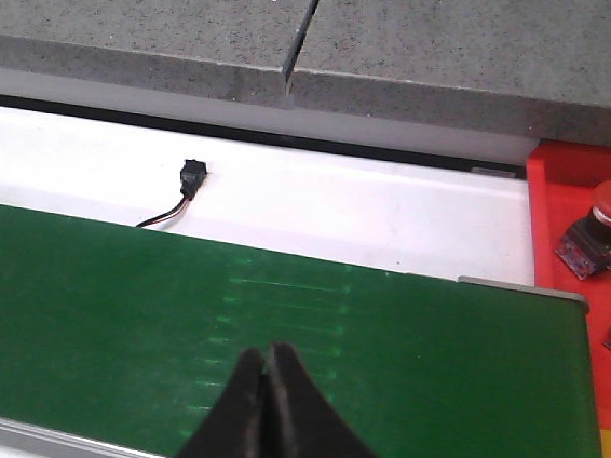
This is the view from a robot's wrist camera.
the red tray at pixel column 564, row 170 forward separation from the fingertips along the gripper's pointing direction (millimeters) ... 360
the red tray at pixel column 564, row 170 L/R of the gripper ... right
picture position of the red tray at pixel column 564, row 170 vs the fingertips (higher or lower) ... higher
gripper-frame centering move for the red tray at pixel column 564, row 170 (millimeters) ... right by 255; down by 32
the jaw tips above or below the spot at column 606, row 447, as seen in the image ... above
